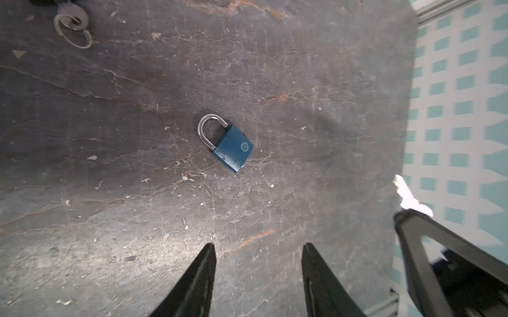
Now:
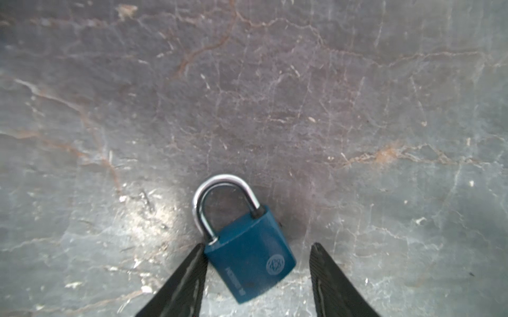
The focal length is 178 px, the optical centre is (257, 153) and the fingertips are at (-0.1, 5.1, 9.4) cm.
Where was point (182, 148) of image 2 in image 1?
[191, 100]
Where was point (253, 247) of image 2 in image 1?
[234, 140]
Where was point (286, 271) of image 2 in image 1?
[250, 149]
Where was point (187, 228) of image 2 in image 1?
[200, 141]
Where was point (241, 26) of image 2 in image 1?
[208, 41]
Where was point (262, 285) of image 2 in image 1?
[242, 158]
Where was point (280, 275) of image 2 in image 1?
[248, 151]
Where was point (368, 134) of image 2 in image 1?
[272, 88]
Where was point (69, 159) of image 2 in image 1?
[136, 109]
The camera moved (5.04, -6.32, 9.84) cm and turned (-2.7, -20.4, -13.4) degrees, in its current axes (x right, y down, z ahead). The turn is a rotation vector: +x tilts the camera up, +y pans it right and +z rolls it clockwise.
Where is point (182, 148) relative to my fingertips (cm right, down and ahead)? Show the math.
Match in image 1: (191, 100)
Lens distortion: small
Without the rotation = (191, 100) rotated by (2.7, 20.4, 13.4) degrees = (270, 88)
Shift in x = 270 − 182 = 88 px
Pixels from centre = 270 − 257 = 13 px
Depth = (focal length × move right − pixels from centre × move ahead) ÷ shift = (178 × 5.04 − 13 × 9.84) ÷ 88 = (897.12 − 127.92) ÷ 88 = 769.2 ÷ 88 = 8.7 cm
Right of the camera = (x − centre x) × depth ÷ focal length = (182 − 257) × 8.7 ÷ 178 = -3.7 cm
Down from the camera = (y − centre y) × depth ÷ focal length = (148 − 153) × 8.7 ÷ 178 = -0.2 cm
Offset = (right, down, depth) − fingertips = (-3.7, -0.2, 8.7) − (-0.1, 5.1, 9.4) = (-3.6, -5.3, -0.7) cm
Is that point where the fingertips would close? no
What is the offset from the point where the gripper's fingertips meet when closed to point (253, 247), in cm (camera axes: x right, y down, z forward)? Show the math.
Match in image 1: (234, 140)
Lens distortion: small
Without the rotation = (234, 140) rotated by (2.7, 20.4, 13.4) degrees = (302, 134)
Shift in y = 134 − 247 = -113 px
Pixels from centre = 134 − 153 = -19 px
Depth = (focal length × move down − pixels from centre × move ahead) ÷ shift = (178 × (-6.32) − (-19) × 9.84) ÷ (-113) = (-1124.96 − (-186.96)) ÷ (-113) = -938 ÷ (-113) = 8.3 cm
Right of the camera ≈ -0.2 cm
Down from the camera ≈ 4.1 cm
Offset = (right, down, depth) − fingertips = (-0.2, 4.1, 8.3) − (-0.1, 5.1, 9.4) = (-0.1, -1.0, -1.1) cm
Is that point where the fingertips would close? maybe
